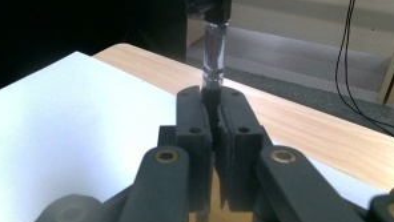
> I want to know how far the thin brush at pixel (214, 13) is from the spot at pixel (249, 146). Report lengths in centimeters. Digits only.
3.8
> From the camera's point of view, is the spot at pixel (60, 168) more than 20 cm away? True or false?
true
> depth of the thin brush at pixel (214, 13)
Report lengths in centimeters. Digits only.
8.1
> distance camera the spot at pixel (249, 146)
Report lengths in centimeters. Digits only.
7.9
> If I'm looking through this camera, how far away is the spot at pixel (286, 13) (centimeters)? Digits only.
132.2
> how far away is the spot at pixel (67, 111) from the spot at pixel (60, 168)
Report lengths in centimeters. Digits only.
10.5
> Estimate how far from the lens the spot at pixel (137, 80) is. Report lengths in centimeters. Digits only.
43.4
> How far back from the spot at pixel (67, 111) is the spot at pixel (337, 76) along the optical axis (centimeters)? Digits only.
102.2
